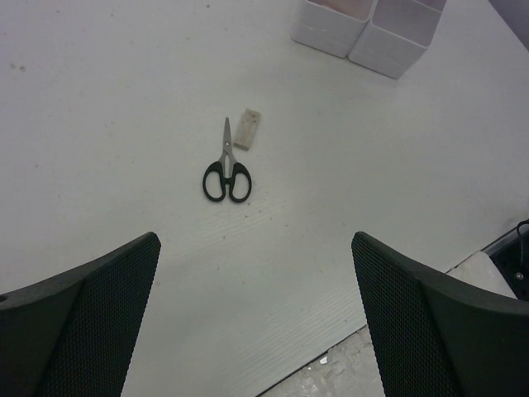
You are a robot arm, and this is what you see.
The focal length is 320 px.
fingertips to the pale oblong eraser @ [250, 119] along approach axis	276 millimetres
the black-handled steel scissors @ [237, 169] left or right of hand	Left
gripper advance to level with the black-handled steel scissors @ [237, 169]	213 millimetres
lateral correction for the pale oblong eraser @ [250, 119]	Left
